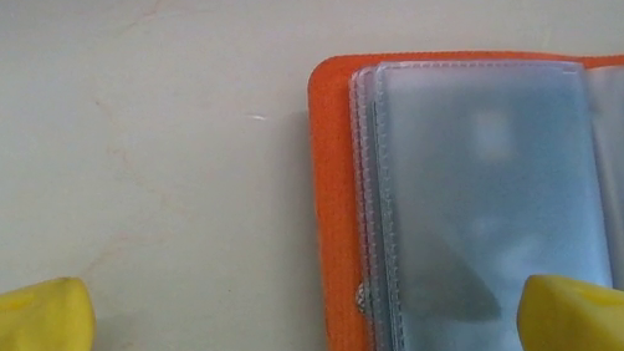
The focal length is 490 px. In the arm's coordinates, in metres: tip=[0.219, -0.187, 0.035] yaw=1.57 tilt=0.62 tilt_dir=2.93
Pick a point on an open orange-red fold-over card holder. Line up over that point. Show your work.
Open orange-red fold-over card holder: pixel (333, 233)
Spot straight below the gripper: (290, 283)
Gap right in the picture ≈ 0.008 m
Gap up in the picture ≈ 0.012 m
Picture right, in the arm's axes = (cos(yaw), sin(yaw)) = (cos(1.57), sin(1.57)) = (0.001, 1.000)
Picture up, in the arm's axes = (-sin(yaw), cos(yaw)) = (-1.000, 0.001)
Move = gap right × picture right + gap up × picture up = 0.008 × (0.001, 1.000) + 0.012 × (-1.000, 0.001) = (-0.012, 0.008) m
Target = tip + move = (0.219, -0.187) + (-0.012, 0.008) = (0.207, -0.179) m
Distance to move = √((-0.012)² + 0.008²) = 0.014 m
Lined up to begin with (within 0.02 m)? 0.014 < 0.02, so yes
